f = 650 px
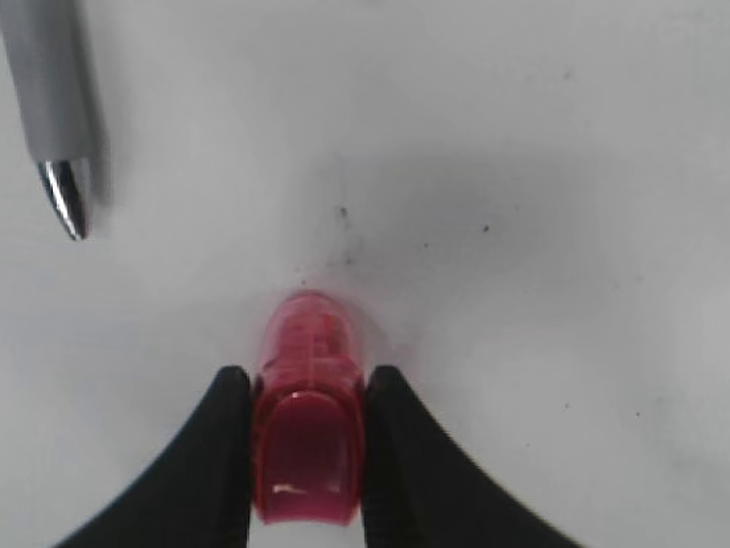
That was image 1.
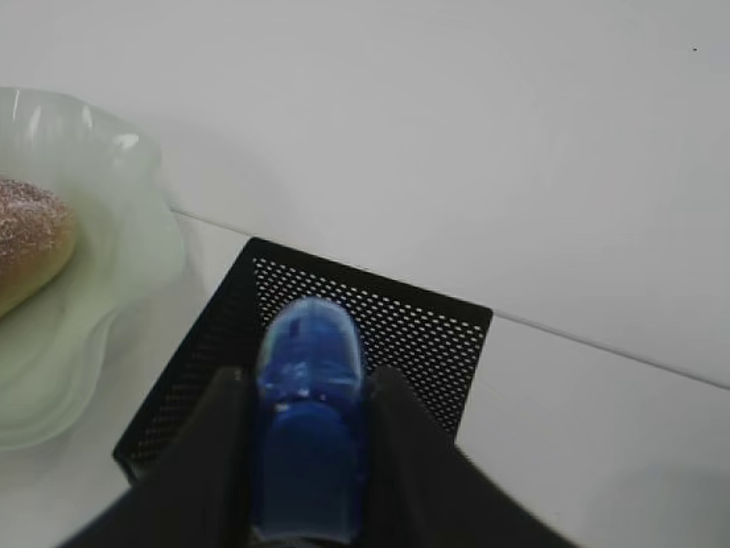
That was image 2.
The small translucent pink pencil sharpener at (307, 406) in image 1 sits 102 mm from the camera.
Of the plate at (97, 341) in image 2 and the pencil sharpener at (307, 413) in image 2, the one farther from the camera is the plate.
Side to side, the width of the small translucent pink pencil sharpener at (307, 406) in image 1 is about 17 mm.
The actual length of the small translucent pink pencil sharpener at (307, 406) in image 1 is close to 43 mm.
